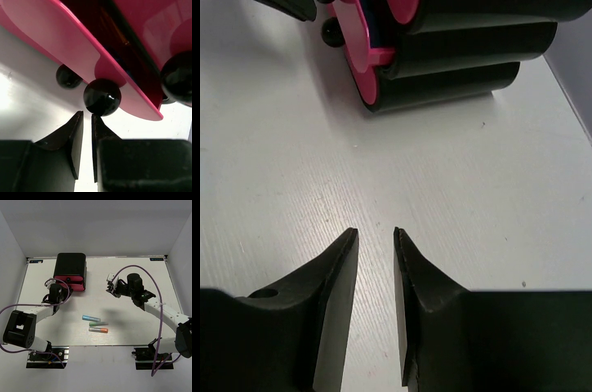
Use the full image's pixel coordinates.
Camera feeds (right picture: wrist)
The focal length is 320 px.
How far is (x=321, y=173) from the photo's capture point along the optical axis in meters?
0.336

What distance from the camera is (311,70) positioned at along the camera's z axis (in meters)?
0.369

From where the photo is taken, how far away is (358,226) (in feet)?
1.089

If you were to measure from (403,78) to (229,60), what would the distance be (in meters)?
0.189

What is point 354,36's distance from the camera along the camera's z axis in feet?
0.974

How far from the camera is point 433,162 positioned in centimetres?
38.4

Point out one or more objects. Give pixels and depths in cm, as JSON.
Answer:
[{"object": "box", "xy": [454, 49], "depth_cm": 30.4}]

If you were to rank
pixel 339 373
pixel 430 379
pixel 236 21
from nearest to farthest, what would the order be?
pixel 430 379, pixel 339 373, pixel 236 21

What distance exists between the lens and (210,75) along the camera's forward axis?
329 mm

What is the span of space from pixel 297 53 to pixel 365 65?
124 millimetres

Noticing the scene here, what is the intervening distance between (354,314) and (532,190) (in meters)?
0.275

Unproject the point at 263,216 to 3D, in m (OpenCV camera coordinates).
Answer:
(-0.128, 0.019, 0.305)

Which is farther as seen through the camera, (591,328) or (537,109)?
(537,109)

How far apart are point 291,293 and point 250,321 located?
1.24 inches

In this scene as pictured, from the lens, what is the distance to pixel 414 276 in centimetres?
9.0

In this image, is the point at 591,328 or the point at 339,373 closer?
the point at 591,328

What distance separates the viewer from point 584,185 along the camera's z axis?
453 mm

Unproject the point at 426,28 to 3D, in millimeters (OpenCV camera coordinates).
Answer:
(24, -129, 247)
